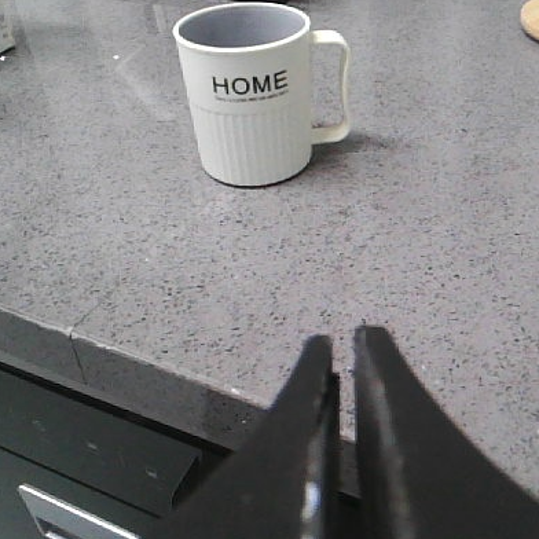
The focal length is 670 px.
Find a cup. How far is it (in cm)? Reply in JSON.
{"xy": [244, 52], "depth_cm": 35.2}
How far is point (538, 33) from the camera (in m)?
0.587
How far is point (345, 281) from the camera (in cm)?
34.2
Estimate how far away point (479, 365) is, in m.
0.293
